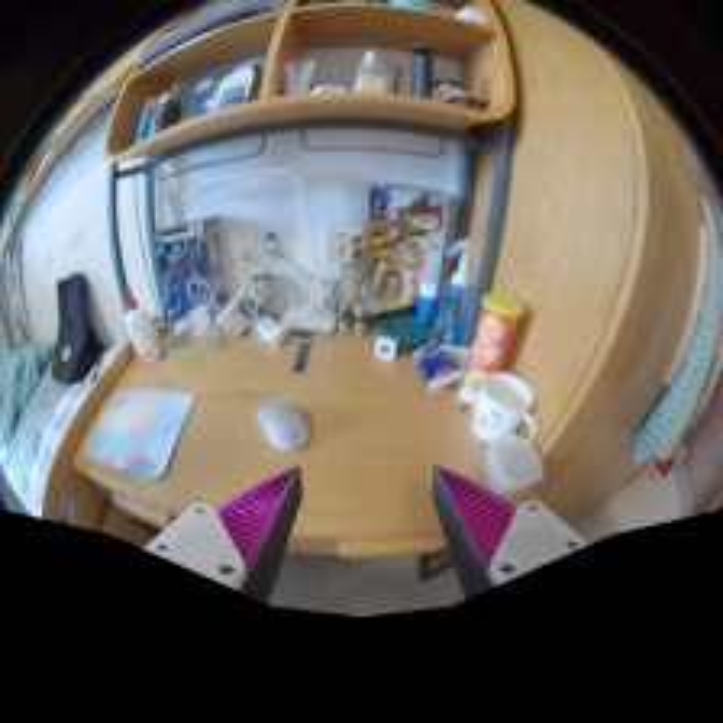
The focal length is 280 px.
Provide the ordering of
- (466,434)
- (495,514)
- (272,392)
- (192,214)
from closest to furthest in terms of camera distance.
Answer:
(495,514) < (466,434) < (272,392) < (192,214)

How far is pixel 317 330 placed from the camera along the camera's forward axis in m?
0.708

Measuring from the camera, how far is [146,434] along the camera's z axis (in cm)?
40.7

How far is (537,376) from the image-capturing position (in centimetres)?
40.9

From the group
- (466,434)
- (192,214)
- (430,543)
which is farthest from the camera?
(192,214)

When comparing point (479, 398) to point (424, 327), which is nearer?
point (479, 398)

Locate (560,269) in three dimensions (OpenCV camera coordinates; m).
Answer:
(0.306, -0.141, 0.339)

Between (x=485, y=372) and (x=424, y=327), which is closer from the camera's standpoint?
(x=485, y=372)

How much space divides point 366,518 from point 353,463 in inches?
3.71

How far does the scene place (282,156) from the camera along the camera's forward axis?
0.552 metres

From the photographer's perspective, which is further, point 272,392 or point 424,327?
point 424,327

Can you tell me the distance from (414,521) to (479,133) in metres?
0.749

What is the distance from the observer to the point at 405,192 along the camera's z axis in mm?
562

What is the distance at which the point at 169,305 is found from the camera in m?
0.695

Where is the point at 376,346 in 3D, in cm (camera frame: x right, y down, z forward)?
(3.1, -3.1, 63.6)

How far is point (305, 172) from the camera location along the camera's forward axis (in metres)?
0.585

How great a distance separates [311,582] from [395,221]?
1214 millimetres

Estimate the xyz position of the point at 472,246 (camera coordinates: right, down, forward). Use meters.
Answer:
(0.275, -0.282, 0.624)

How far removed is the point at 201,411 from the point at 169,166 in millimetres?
704

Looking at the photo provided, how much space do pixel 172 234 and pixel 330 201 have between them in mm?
438

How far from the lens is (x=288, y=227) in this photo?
0.667 m

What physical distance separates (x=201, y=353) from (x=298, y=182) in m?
0.473

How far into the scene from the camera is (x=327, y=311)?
0.733 m
